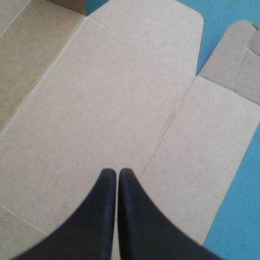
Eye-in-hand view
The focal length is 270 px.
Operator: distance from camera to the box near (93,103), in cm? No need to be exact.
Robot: Around 36 cm.
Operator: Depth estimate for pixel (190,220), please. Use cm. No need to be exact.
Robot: Around 32 cm.
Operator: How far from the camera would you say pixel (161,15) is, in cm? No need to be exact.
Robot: Around 40 cm.
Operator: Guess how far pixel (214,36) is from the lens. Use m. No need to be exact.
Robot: Around 0.39 m.
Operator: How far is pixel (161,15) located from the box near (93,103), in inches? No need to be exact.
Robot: Around 7 in.
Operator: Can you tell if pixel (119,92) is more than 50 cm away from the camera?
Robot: No.
